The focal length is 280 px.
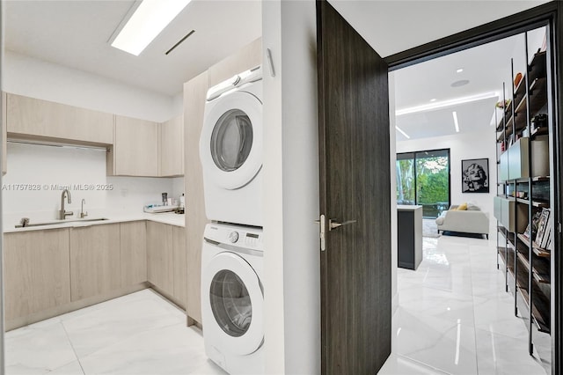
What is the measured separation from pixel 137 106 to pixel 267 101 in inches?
117

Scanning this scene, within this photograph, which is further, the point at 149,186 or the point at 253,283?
the point at 149,186

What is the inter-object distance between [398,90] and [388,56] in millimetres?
2791

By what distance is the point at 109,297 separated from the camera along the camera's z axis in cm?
287

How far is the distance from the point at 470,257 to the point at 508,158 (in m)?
2.59

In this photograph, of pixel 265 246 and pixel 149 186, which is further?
pixel 149 186

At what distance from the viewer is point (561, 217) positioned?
56.4 inches

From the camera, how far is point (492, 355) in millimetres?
1882

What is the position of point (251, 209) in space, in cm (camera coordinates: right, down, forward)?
(-17, 12, 155)

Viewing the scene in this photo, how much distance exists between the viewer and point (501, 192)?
167 inches

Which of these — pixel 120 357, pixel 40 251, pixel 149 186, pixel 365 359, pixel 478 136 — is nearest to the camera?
pixel 365 359

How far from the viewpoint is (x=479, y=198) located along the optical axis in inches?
292

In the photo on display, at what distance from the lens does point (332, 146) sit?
131cm

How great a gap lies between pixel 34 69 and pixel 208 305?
118 inches

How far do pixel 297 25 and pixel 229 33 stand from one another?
4.58ft

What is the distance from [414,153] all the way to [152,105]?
7545 millimetres

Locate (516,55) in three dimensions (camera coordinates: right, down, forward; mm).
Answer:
(2641, -1476, 3119)

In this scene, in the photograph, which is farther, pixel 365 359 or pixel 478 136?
pixel 478 136

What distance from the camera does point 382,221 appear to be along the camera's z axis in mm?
1805

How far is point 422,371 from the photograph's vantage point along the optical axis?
175 cm

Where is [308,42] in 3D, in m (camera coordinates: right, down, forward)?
(0.14, -0.74, 1.43)

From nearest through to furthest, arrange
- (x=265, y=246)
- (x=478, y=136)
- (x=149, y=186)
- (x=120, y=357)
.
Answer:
(x=265, y=246), (x=120, y=357), (x=149, y=186), (x=478, y=136)

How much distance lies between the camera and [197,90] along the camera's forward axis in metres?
2.20
